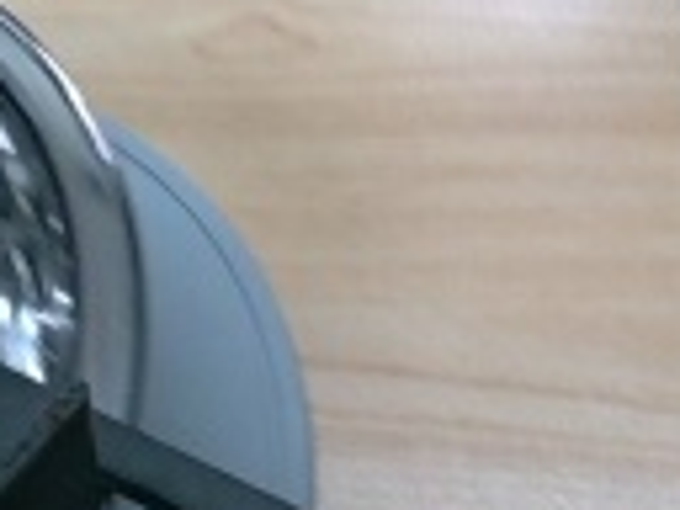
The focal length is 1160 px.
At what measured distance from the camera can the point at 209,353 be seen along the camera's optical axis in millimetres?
171

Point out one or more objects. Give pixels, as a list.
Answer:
- grey plate (220,438)

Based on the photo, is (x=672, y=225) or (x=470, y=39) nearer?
(x=672, y=225)

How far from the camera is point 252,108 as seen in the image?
0.20m

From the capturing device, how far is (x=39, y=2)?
0.22m

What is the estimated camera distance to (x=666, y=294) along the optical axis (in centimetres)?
17.8

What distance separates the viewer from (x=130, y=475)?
102 mm

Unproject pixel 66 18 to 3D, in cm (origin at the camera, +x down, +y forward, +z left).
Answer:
(-4.2, 21.8, 4.8)

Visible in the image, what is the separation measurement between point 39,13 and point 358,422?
10.1cm

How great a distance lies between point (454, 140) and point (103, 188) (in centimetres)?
8.2

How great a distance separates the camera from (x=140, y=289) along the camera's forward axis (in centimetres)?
12.4

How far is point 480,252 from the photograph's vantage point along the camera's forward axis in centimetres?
18.5

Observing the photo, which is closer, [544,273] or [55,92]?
[55,92]

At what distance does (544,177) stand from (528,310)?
0.03 m

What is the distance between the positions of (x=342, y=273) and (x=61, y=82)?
59 millimetres

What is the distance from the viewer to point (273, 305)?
0.580 ft

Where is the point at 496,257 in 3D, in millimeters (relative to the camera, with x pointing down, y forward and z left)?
(1, 184, -25)
